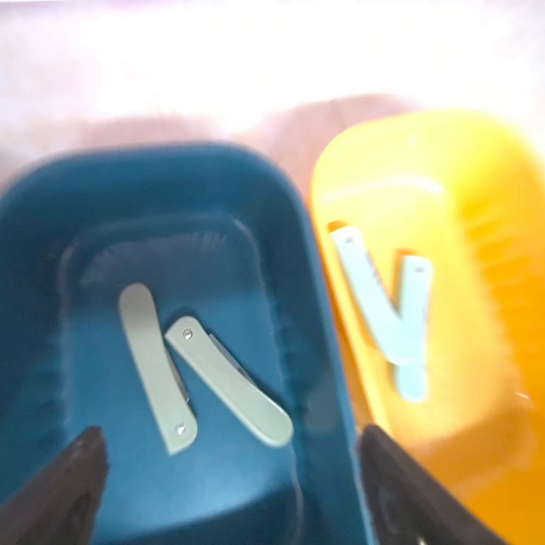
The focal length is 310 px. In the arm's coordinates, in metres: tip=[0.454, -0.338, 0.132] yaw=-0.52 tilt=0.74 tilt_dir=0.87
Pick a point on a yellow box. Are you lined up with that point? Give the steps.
Yellow box: pixel (496, 284)
Where the gripper would land if it went straight down: (202, 396)
Offset right in the image: about 0.224 m
Offset up in the image: about 0.074 m
Image right, in the arm's axes = (cos(yaw), sin(yaw)) = (cos(-0.52), sin(-0.52)) = (0.868, -0.497)
Image up, in the arm's axes = (-sin(yaw), cos(yaw)) = (0.497, 0.868)
Move = offset right * image right + offset up * image up = 0.224 * (0.868, -0.497) + 0.074 * (0.497, 0.868) = (0.231, -0.047) m
Target = tip + move = (0.454, -0.338) + (0.231, -0.047) = (0.685, -0.385) m
Length of the move = sqrt(0.231^2 + (-0.047)^2) = 0.236 m
Lined up (within 0.02 m)? 0.236 >= 0.02, so no
